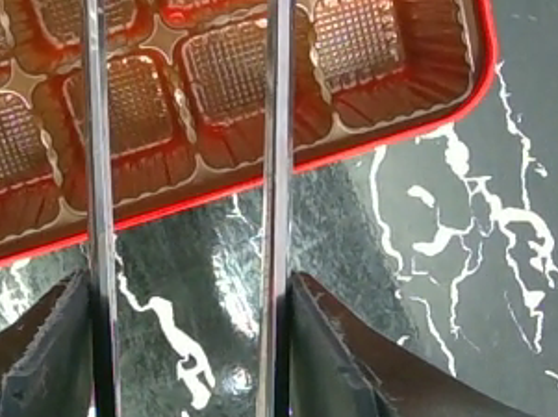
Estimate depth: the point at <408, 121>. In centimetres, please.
22.3 centimetres
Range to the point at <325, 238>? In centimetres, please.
28.6 centimetres
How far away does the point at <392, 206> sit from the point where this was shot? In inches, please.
11.3 inches
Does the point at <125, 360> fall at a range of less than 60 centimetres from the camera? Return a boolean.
true
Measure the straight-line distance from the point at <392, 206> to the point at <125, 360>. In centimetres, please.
12.1 centimetres
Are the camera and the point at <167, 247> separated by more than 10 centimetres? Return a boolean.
true
